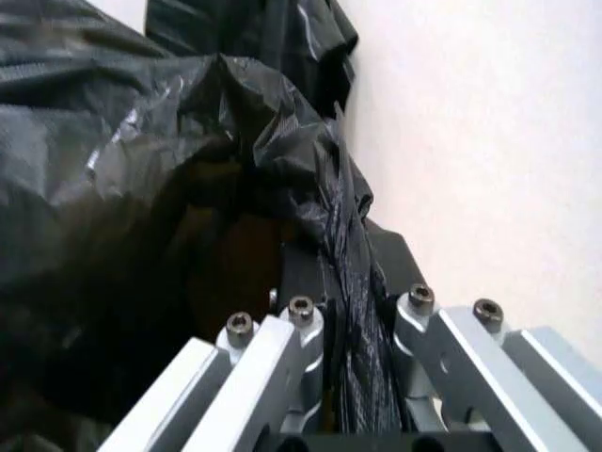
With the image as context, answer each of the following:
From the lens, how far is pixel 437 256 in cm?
35.9

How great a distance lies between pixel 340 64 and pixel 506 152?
191mm

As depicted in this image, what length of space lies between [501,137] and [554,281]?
12.5 cm

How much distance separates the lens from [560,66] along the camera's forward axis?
11.60 inches

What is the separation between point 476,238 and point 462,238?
0.01 meters

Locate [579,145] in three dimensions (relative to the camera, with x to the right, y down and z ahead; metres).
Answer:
(0.277, -0.060, 0.294)

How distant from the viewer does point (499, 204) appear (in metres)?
0.33

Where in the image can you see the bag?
(188, 187)

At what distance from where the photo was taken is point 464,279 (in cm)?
34.9

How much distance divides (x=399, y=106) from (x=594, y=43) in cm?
17.8

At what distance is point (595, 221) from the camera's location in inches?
11.55

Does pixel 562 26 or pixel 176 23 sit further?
pixel 176 23

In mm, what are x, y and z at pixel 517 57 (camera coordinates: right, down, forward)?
(227, -130, 308)

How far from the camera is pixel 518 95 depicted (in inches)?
12.24

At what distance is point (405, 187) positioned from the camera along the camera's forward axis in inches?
14.49

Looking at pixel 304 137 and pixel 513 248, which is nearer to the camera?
pixel 304 137

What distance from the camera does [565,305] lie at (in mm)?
310

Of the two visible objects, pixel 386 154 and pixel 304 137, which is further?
pixel 386 154
